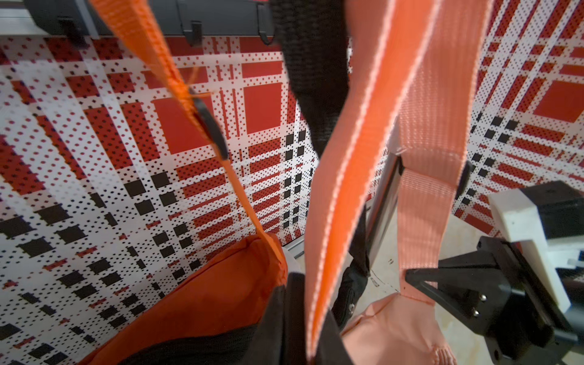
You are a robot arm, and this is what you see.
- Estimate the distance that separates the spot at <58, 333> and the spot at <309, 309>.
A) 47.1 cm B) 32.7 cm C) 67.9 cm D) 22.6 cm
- A
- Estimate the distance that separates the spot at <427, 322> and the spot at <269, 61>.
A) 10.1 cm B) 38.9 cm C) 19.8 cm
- B
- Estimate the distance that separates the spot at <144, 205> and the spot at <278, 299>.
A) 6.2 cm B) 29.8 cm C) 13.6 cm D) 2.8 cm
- B
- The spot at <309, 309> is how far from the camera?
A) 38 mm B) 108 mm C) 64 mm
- C
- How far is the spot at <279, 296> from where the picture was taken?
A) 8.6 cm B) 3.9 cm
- A
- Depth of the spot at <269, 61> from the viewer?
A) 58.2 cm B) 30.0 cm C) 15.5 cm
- B
